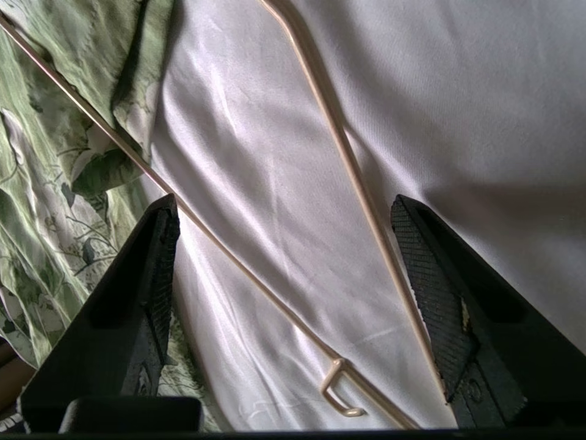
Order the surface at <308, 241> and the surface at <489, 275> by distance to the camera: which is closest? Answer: the surface at <489, 275>
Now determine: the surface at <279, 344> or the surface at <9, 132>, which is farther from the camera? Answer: the surface at <9, 132>
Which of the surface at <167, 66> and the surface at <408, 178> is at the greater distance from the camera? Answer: the surface at <167, 66>
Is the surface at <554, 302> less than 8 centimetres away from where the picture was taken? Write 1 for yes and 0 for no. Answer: 0
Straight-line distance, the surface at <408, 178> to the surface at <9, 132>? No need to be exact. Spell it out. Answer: twenty-nine centimetres
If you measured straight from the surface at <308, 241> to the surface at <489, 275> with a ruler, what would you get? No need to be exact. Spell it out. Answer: eight centimetres
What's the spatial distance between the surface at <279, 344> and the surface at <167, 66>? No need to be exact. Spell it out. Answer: fourteen centimetres
